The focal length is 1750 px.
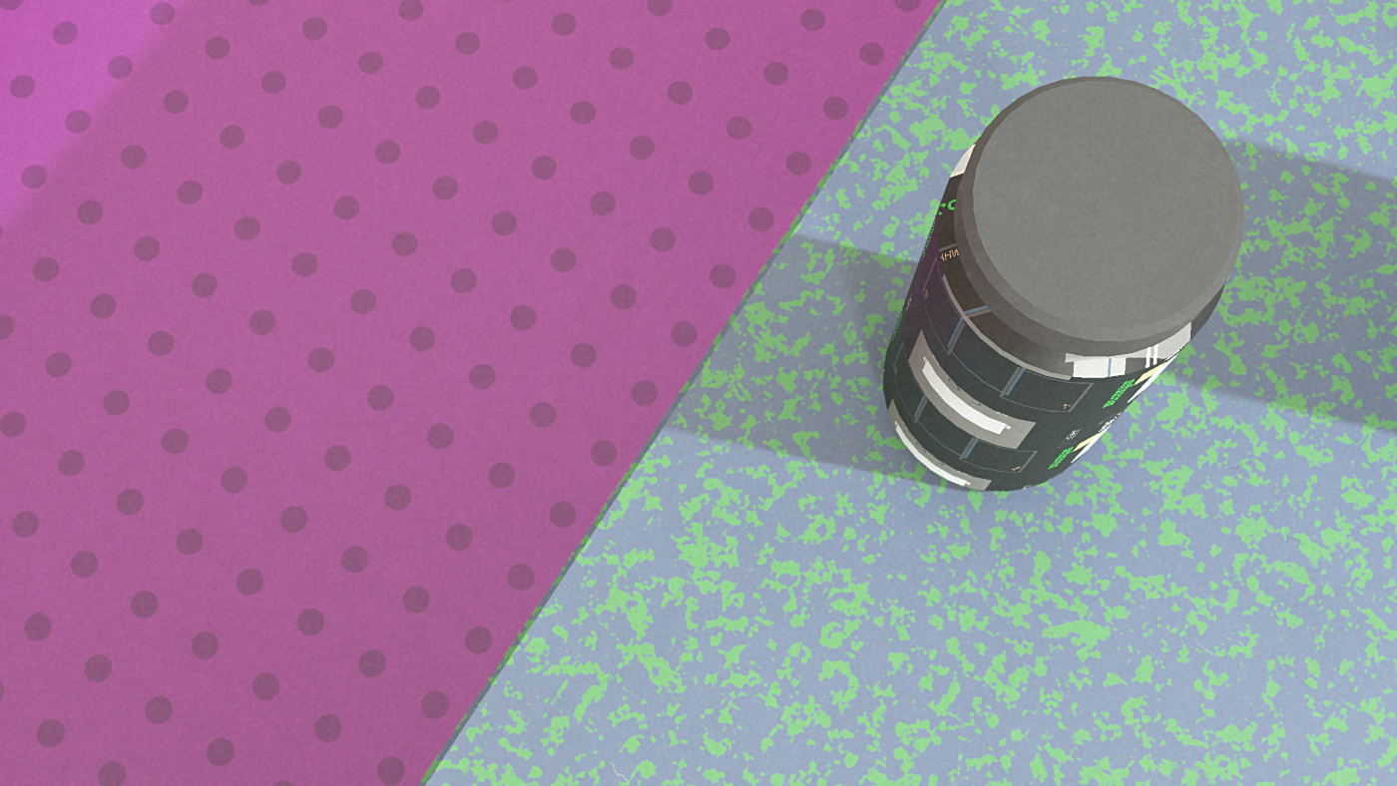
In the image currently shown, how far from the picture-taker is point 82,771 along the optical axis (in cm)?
105.1

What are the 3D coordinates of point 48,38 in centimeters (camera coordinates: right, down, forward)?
(-43.5, -23.7, 117.3)

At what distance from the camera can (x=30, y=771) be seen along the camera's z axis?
1.051 m

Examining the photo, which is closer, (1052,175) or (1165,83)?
(1052,175)

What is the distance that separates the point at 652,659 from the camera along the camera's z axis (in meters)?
0.468

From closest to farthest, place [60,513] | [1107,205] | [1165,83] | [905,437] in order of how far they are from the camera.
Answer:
[1107,205] < [905,437] < [1165,83] < [60,513]

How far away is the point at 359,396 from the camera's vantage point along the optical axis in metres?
1.109

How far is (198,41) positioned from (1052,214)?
940 mm

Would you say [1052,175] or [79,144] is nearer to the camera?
[1052,175]

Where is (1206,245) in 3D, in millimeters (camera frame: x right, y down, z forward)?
(100, -29, 346)

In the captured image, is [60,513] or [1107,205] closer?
[1107,205]

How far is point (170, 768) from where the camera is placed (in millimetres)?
1051

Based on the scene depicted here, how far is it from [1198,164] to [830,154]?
808mm

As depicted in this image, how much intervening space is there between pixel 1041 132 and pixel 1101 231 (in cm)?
2.4

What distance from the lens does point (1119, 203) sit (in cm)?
34.8

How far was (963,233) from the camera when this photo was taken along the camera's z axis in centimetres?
35.1

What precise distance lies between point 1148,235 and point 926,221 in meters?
0.155

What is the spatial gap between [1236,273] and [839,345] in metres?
0.114

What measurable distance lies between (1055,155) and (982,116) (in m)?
0.160

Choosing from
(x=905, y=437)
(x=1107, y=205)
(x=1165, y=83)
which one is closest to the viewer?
(x=1107, y=205)

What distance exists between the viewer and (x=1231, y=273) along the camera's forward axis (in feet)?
1.623

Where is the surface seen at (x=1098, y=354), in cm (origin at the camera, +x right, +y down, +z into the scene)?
(8.0, -0.8, 35.2)

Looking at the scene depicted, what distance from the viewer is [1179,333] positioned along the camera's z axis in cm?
36.0
